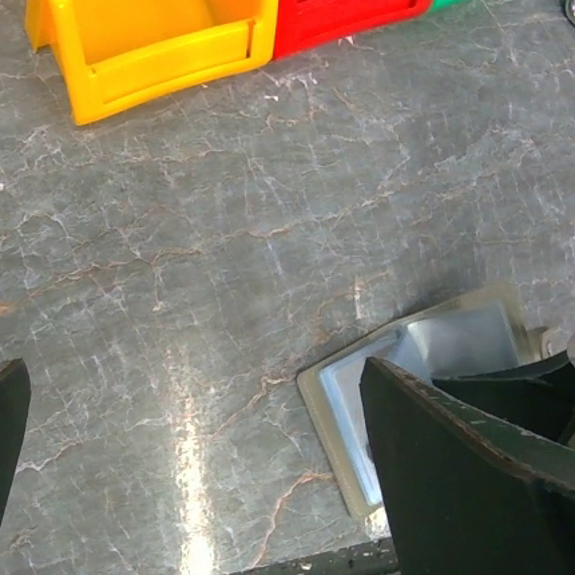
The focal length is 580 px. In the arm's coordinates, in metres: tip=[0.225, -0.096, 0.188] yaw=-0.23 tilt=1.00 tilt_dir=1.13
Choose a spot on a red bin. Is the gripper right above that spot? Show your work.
Red bin: pixel (332, 8)
Where the gripper would land: (95, 362)
Offset right in the image ≈ 0.123 m
Offset up in the image ≈ 0.199 m
Image right, in the arm's axes = (cos(yaw), sin(yaw)) = (cos(-0.23), sin(-0.23)) = (0.974, -0.228)
Image up, in the arm's axes = (-sin(yaw), cos(yaw)) = (0.228, 0.974)
Move = offset right * image right + offset up * image up = 0.123 * (0.974, -0.228) + 0.199 * (0.228, 0.974) = (0.165, 0.166) m
Goal = tip + move = (0.225, -0.096) + (0.165, 0.166) = (0.390, 0.070) m
Distance to move = sqrt(0.165^2 + 0.166^2) = 0.234 m
Lined up (within 0.02 m)? 0.234 >= 0.02, so no
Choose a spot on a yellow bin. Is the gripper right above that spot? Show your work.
Yellow bin: pixel (158, 15)
Where the gripper would land: (95, 362)
Offset right in the image ≈ 0.031 m
Offset up in the image ≈ 0.198 m
Image right, in the arm's axes = (cos(yaw), sin(yaw)) = (cos(-0.23), sin(-0.23)) = (0.974, -0.228)
Image up, in the arm's axes = (-sin(yaw), cos(yaw)) = (0.228, 0.974)
Move = offset right * image right + offset up * image up = 0.031 * (0.974, -0.228) + 0.198 * (0.228, 0.974) = (0.075, 0.186) m
Goal = tip + move = (0.225, -0.096) + (0.075, 0.186) = (0.300, 0.090) m
Distance to move = sqrt(0.075^2 + 0.186^2) = 0.201 m
Lined up (within 0.02 m)? 0.201 >= 0.02, so no
